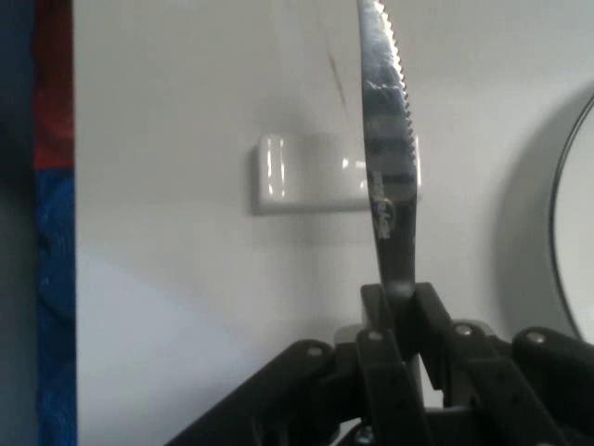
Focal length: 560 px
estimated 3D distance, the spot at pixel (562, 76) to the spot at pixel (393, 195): 14.5 cm
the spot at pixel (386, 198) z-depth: 16.7 cm
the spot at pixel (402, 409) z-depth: 10.1 cm
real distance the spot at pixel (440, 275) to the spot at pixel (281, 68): 11.9 cm
